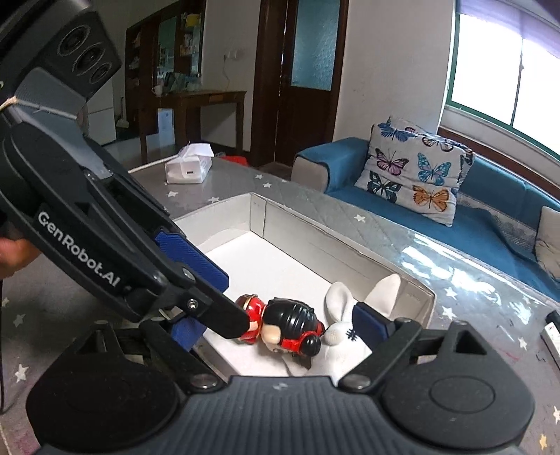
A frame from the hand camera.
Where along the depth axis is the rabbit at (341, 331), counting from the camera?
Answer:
I'd estimate 21.6 cm.
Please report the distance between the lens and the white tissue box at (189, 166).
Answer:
Maybe 54.4 cm.
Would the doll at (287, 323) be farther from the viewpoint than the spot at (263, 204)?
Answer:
No.
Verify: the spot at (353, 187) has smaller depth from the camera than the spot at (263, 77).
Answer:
Yes.
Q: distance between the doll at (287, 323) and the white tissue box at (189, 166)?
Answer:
Roughly 45.8 cm.
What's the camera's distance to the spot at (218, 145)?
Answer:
About 276.5 cm from the camera.
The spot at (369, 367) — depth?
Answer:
Maybe 6.2 cm.
